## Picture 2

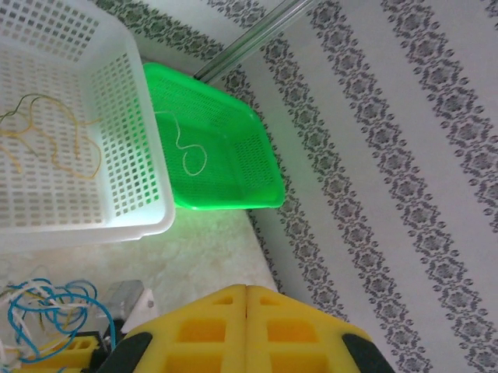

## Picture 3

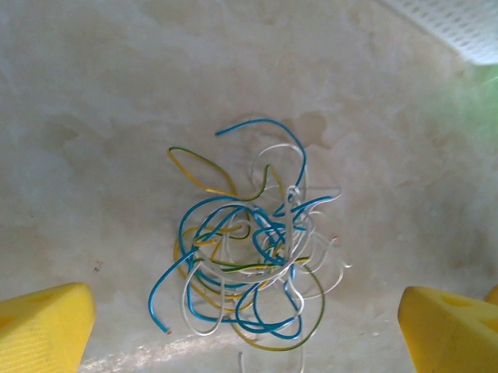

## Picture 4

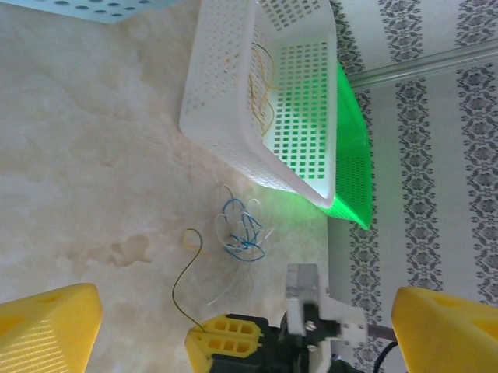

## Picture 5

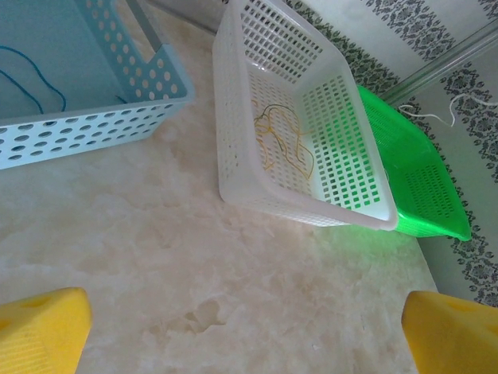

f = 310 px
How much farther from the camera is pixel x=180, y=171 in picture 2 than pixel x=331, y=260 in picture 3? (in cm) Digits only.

38.3

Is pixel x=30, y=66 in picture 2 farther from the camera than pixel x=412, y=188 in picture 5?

no

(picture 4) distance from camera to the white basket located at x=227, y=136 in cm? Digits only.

27.6

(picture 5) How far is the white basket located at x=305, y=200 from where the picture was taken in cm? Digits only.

30.3

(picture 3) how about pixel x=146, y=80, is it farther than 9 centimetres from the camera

yes

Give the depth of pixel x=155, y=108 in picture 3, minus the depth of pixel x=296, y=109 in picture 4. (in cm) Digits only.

-32.7

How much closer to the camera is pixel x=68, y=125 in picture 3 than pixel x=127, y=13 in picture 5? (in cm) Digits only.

26.5

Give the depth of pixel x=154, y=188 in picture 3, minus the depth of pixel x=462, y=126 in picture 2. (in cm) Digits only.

-40.0

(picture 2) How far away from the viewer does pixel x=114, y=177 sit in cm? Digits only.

45.2

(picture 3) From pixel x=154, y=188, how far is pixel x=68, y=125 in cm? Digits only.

5.1

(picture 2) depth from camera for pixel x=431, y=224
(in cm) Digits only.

60.9

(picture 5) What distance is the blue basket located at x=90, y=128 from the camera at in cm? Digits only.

24.6

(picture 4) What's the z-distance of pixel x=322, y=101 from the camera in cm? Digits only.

48.3

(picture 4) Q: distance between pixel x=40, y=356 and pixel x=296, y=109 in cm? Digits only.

47.5

